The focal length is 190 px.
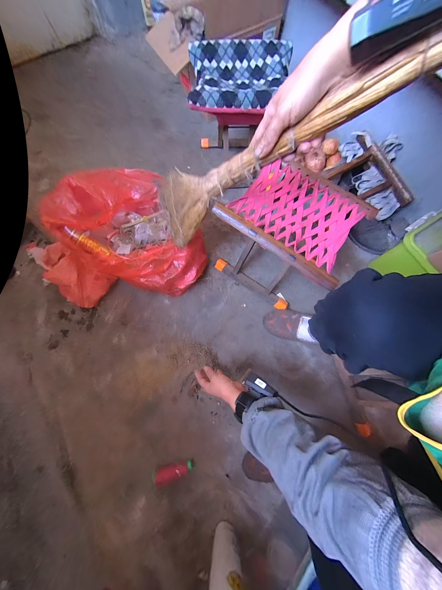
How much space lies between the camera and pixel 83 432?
57.0 cm

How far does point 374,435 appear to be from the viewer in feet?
1.973

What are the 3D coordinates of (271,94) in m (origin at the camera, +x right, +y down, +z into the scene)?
(0.139, -0.554, 0.518)

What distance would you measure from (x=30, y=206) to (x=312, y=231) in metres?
1.100

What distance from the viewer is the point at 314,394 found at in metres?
0.629

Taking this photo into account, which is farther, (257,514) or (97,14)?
(97,14)

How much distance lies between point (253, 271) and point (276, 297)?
131 mm

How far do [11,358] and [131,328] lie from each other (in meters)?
0.372

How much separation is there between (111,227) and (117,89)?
816mm

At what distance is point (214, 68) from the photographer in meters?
0.578

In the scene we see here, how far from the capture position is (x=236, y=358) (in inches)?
25.17

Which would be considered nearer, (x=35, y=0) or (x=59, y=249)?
(x=59, y=249)

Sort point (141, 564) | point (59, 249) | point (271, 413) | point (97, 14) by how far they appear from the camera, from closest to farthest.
point (271, 413) < point (141, 564) < point (59, 249) < point (97, 14)

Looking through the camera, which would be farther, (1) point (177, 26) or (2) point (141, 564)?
(1) point (177, 26)

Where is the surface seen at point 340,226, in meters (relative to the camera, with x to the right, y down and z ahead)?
(0.272, -0.156, 0.425)

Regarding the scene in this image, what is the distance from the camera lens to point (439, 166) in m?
0.589

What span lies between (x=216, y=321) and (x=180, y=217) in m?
0.360

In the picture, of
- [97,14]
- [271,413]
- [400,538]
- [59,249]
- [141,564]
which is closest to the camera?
[400,538]

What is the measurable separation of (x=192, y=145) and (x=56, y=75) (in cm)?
99.2

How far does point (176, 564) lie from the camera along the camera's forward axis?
1.679 feet

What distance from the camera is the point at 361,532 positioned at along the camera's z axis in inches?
6.73

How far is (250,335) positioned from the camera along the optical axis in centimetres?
66.0

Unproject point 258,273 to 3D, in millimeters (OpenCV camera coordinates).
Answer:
(140, -80, 705)
